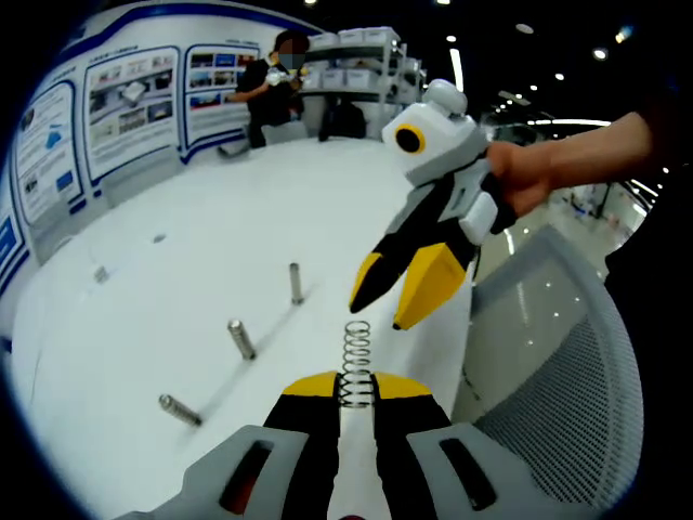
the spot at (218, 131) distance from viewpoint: 1.82 metres
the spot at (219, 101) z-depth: 1.62 metres
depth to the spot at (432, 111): 0.14 metres
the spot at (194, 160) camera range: 1.74 metres
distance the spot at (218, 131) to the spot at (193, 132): 0.31 metres
